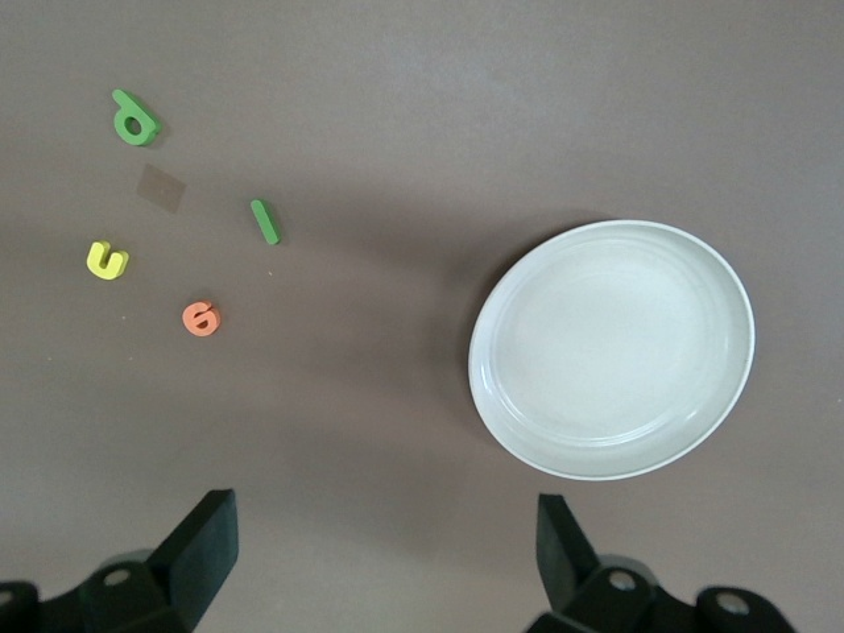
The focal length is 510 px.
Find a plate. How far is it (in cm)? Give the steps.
Location: (611, 352)
Edge pixels: (470, 350), (753, 350)
Apparent size = 753 - 470 = 283 px
True size ≈ 19.7 cm
Depth = focal length × true size / apparent size = 510 × 19.7 / 283 = 35.5 cm
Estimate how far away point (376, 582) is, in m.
0.46
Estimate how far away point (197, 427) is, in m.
0.41
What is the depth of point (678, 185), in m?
0.34
